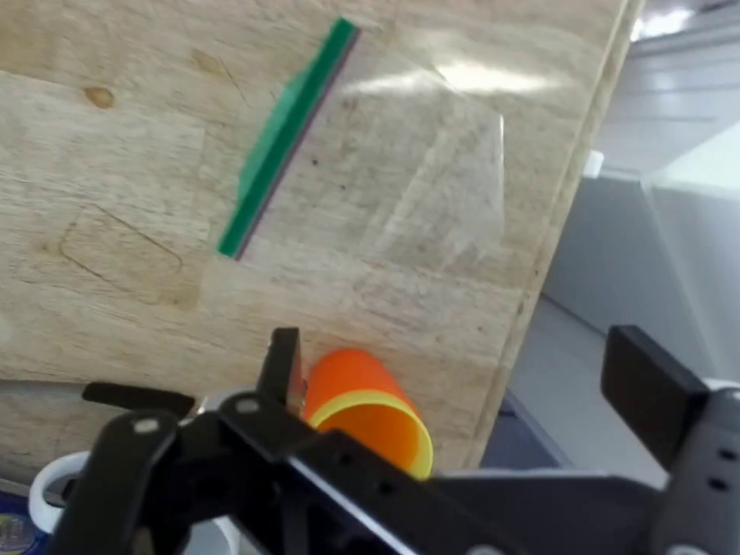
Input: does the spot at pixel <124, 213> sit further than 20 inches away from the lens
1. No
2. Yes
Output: 1
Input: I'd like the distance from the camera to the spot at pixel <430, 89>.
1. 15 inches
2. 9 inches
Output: 1
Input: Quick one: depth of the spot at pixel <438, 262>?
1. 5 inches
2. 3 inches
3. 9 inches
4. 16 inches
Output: 4
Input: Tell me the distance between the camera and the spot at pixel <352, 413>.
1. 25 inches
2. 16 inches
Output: 2
